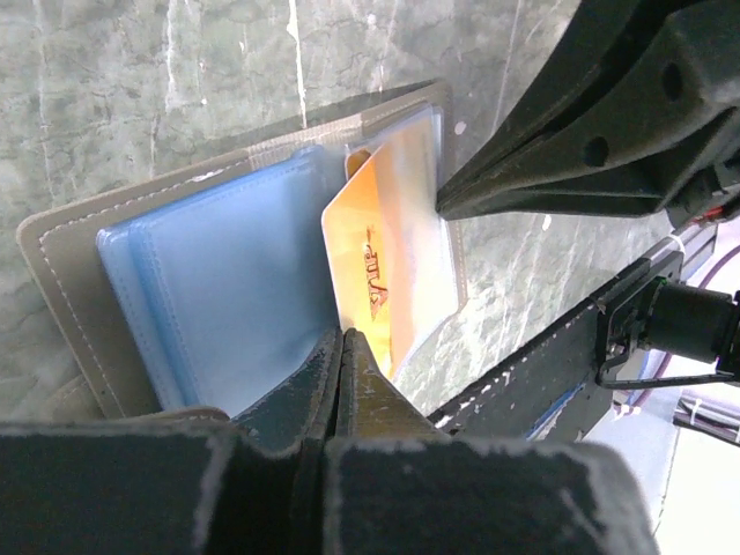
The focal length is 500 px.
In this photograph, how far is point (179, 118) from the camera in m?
0.130

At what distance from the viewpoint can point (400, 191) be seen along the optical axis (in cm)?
18.5

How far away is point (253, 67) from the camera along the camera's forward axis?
0.142 meters

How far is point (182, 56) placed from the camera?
127 mm

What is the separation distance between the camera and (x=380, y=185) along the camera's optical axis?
174mm

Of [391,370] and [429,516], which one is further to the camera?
[391,370]

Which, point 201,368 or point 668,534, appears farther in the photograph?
point 668,534

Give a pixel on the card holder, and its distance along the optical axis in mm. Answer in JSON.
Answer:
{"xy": [202, 289], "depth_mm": 140}

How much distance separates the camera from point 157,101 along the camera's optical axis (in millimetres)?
125

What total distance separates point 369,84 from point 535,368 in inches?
8.85

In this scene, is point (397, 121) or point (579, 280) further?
point (579, 280)

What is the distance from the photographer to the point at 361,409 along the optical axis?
0.086 m

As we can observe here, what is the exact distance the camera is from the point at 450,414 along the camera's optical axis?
26.0 cm

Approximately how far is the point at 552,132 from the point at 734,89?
0.064 m

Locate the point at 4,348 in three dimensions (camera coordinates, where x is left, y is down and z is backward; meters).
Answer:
(0.083, 0.016, -0.112)

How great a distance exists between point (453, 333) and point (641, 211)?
0.101m

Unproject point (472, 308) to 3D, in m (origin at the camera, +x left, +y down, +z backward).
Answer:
(-0.052, 0.016, -0.253)

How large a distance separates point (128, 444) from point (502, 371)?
28.2cm
